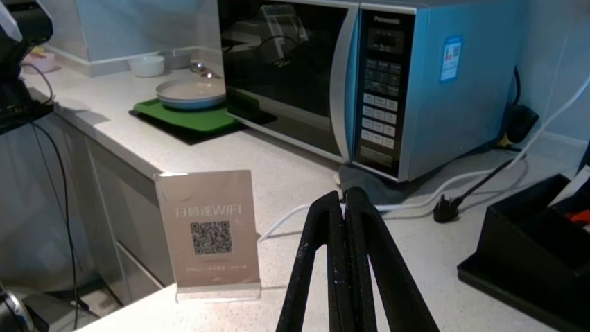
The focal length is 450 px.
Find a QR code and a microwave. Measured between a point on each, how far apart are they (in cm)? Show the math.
QR code: at (211, 234), depth ≈ 50.7 cm
Microwave: at (369, 66), depth ≈ 66.6 cm
Gap in the image plane ≈ 31.7 cm
Depth gap = 66.6 - 50.7 = 15.9 cm
Distance = √(gap in the image plane² + depth gap²) = √(31.7² + 15.9²) = 35.5 cm
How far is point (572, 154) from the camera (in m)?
0.834
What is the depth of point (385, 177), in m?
0.723
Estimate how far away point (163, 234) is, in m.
1.039
